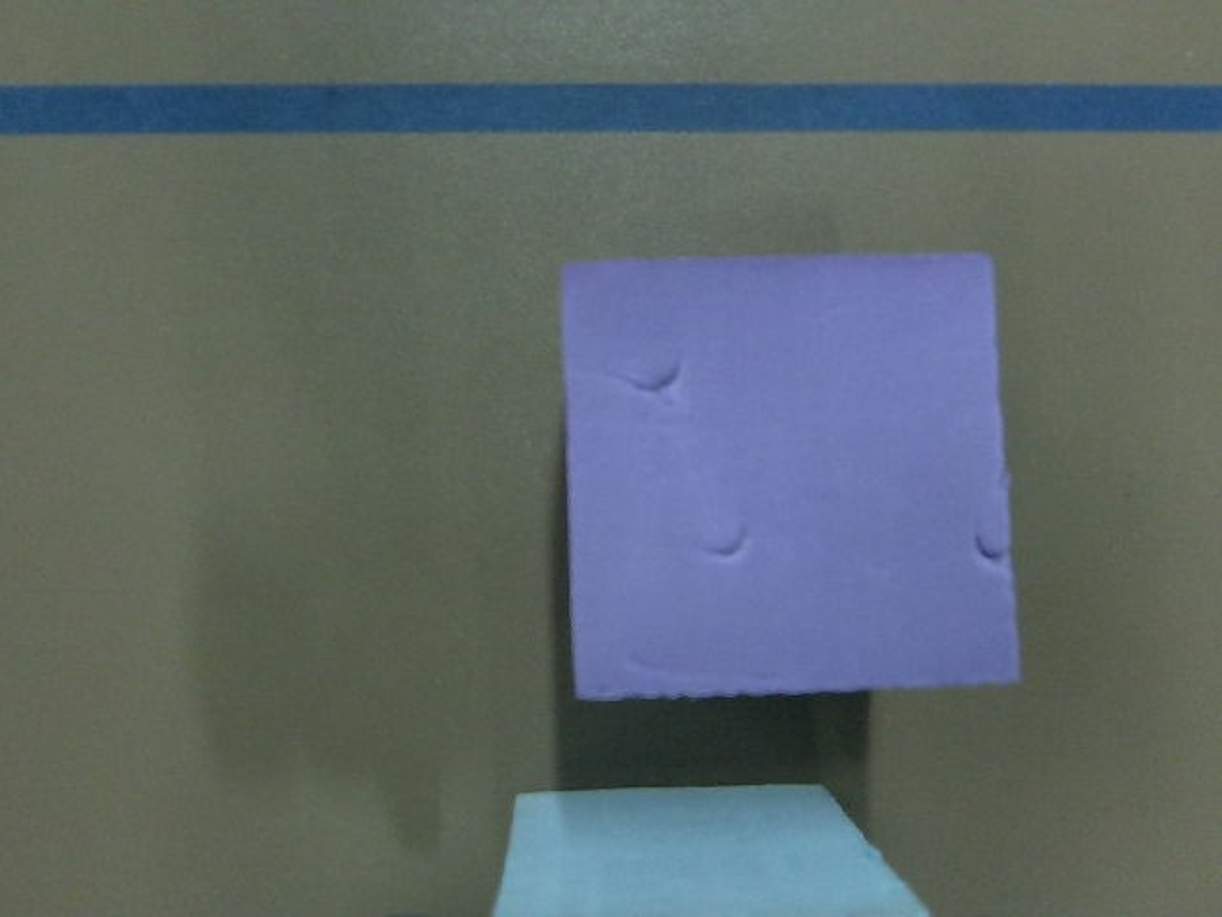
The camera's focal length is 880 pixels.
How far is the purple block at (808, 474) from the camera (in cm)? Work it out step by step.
Real span ≈ 6.0 cm
Opposite edges: (569, 482), (1004, 468)
Apparent span = √((1004 − 569)² + (482 − 468)²) = 435 px
Distance = focal length × real span / apparent span = 880 × 6.0 / 435 = 12.1 cm
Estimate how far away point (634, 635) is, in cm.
11.9
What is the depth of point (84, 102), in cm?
18.1
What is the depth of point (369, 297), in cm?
18.1
